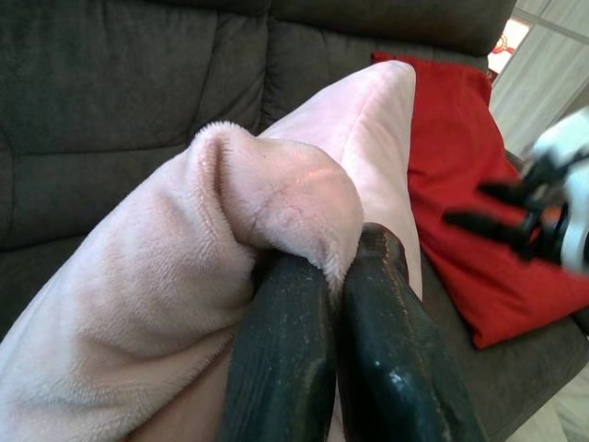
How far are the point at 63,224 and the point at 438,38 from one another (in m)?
0.836

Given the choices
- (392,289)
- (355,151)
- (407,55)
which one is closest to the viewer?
(392,289)

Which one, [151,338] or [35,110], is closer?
[151,338]

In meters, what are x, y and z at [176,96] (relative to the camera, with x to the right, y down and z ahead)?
(-0.177, -0.179, 0.545)

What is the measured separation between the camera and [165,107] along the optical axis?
54.0 cm

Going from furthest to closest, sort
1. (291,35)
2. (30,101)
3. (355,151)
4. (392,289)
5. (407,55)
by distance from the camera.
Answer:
(407,55), (291,35), (30,101), (355,151), (392,289)

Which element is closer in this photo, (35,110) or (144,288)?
(144,288)

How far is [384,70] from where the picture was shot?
33.7 centimetres

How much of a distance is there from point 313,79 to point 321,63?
1.34 inches

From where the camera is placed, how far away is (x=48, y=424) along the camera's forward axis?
76 millimetres

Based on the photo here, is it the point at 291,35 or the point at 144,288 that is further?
the point at 291,35

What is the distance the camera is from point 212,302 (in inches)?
3.03

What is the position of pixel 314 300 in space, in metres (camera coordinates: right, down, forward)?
(0.003, 0.014, 0.061)

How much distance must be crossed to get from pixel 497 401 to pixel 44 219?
726mm

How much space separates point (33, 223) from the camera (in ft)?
1.608

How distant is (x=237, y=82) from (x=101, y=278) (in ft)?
1.920

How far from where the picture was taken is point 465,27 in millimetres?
845

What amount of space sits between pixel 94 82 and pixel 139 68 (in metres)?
0.061

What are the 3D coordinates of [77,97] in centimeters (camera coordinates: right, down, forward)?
(-27.6, -15.1, 46.5)

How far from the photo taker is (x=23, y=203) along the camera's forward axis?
472mm

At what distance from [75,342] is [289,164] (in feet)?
0.188

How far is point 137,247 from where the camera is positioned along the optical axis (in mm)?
76

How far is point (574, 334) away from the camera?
756mm
